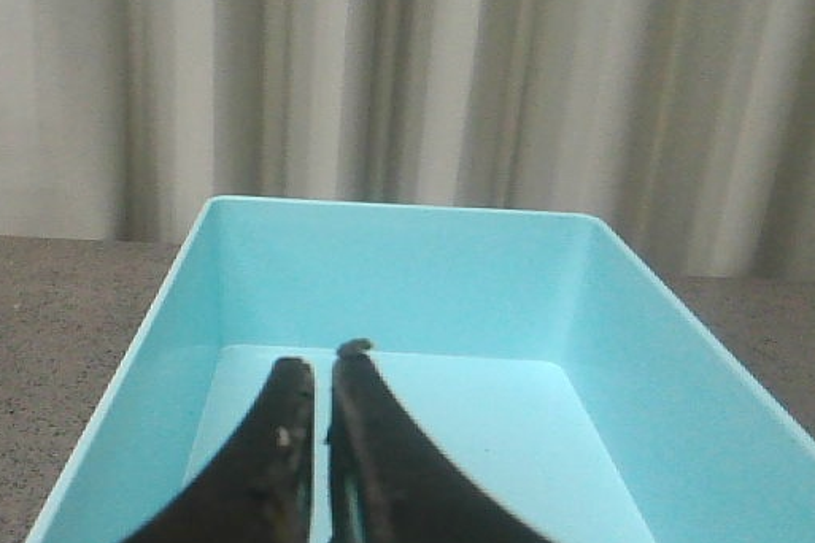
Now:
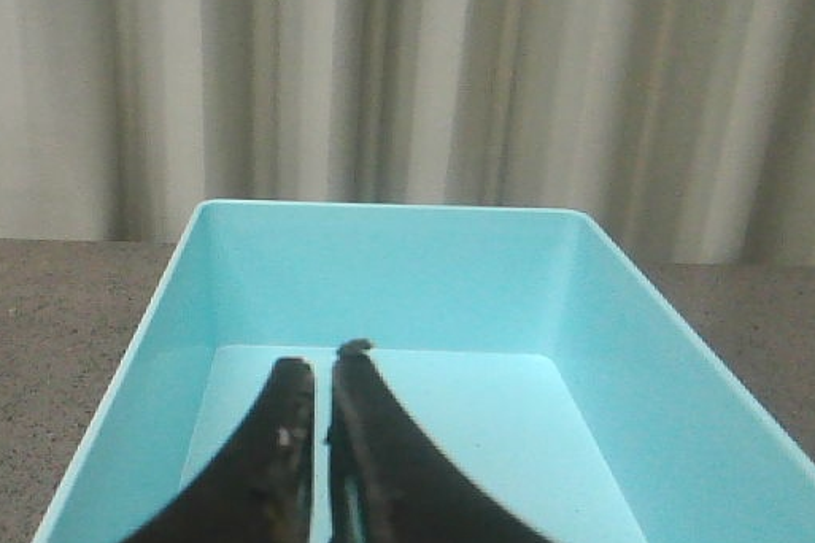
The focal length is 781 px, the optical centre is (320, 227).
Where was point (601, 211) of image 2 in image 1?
[613, 219]
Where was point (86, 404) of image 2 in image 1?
[89, 399]
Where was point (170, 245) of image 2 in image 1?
[177, 245]
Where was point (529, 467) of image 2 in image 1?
[538, 472]
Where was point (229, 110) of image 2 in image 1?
[239, 111]
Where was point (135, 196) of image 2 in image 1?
[143, 195]
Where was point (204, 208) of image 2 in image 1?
[212, 205]
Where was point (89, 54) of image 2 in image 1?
[101, 52]
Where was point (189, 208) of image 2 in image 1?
[198, 206]
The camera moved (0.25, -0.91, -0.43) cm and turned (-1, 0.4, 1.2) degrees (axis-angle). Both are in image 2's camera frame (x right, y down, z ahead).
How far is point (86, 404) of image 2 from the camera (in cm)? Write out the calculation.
In image 1: (89, 399)
Lens distortion: small
Without the rotation = (89, 399) rotated by (1, -0.4, -1.2) degrees = (87, 390)
Shift in y = 390 - 404 = -14 px
Pixels from centre = 390 - 227 = 163 px
Depth = (focal length * move down - pixels from centre * move ahead) / shift = (781 * (-0.91) - 163 * (-0.43)) / (-14) = (-710.71 - (-70.09)) / (-14) = -640.62 / (-14) = 45.8 cm
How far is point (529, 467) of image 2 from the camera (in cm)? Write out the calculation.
In image 1: (538, 472)
Lens distortion: small
Without the rotation = (538, 472) rotated by (1, -0.4, -1.2) degrees = (536, 452)
Shift in y = 452 - 467 = -15 px
Pixels from centre = 452 - 227 = 225 px
Depth = (focal length * move down - pixels from centre * move ahead) / shift = (781 * (-0.91) - 225 * (-0.43)) / (-15) = (-710.71 - (-96.75)) / (-15) = -613.96 / (-15) = 40.9 cm
